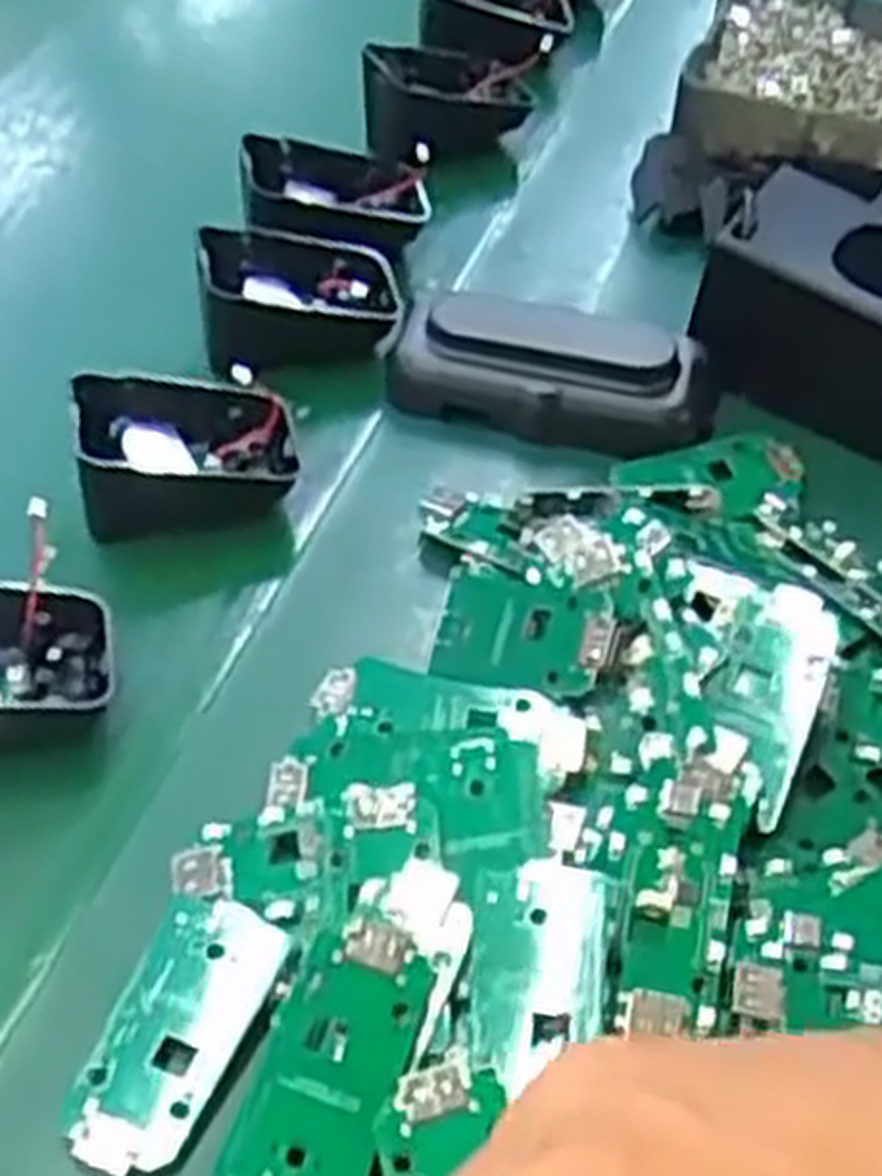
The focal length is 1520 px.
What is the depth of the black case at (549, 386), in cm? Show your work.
Edges: (389, 349), (715, 403)
Real size ≈ 11.1 cm
Apparent size = √((715 − 389)² + (403 − 349)²) = 330 px
Depth = focal length × real size / apparent size = 1520 × 11.1 / 330 = 51.1 cm
